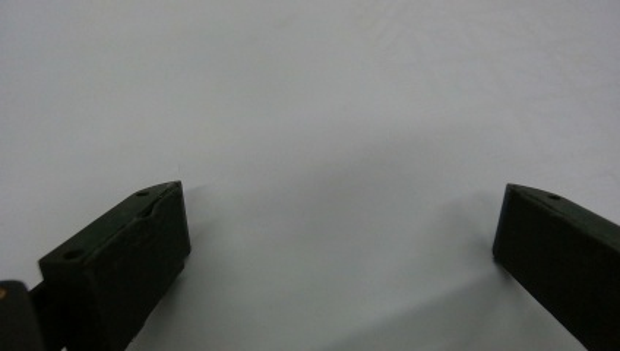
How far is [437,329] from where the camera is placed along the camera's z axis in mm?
94

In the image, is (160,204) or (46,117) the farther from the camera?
(46,117)

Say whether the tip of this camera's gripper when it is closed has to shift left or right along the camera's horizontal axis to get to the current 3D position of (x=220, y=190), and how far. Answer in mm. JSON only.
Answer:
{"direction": "left", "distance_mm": 42}

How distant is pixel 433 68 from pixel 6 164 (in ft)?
0.581

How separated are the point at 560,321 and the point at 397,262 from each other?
0.043 metres

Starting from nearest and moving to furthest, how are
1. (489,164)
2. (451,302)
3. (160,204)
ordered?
(160,204) < (451,302) < (489,164)

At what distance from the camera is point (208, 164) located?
12.0cm

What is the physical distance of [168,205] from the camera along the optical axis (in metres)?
0.080

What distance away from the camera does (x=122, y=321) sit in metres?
0.062

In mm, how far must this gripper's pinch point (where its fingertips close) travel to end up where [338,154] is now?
17

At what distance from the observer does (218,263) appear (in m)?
0.104

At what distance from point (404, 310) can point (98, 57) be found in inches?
6.51

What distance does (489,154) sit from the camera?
119mm

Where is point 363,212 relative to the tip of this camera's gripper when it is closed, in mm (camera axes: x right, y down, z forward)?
(9, 5, -3)

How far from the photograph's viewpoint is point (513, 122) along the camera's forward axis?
0.410 feet

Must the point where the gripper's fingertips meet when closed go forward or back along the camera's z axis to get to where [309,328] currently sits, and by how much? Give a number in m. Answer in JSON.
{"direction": "back", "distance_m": 0.019}

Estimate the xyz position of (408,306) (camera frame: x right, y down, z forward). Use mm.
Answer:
(30, 40, 97)

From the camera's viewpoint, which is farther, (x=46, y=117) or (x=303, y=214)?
(x=46, y=117)

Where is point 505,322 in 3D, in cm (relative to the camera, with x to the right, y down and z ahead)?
(5.8, 4.4, 9.4)

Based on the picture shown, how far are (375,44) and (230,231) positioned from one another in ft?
0.341

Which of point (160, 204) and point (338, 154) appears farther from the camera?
point (338, 154)

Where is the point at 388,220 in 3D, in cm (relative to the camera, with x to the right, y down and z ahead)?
(2.7, 1.5, 10.9)

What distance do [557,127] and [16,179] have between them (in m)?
0.209

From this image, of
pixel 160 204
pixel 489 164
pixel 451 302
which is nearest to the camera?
pixel 160 204

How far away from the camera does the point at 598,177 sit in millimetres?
114

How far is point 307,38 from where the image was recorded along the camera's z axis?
5.78 inches

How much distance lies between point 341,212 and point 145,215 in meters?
0.062
